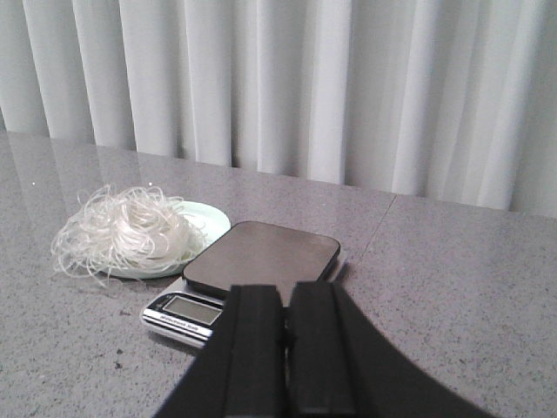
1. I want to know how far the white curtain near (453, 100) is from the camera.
68 centimeters
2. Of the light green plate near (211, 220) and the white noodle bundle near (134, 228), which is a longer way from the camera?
the light green plate
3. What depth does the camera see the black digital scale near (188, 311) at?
41 centimeters
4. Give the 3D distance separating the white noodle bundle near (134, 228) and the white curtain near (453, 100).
52 centimeters
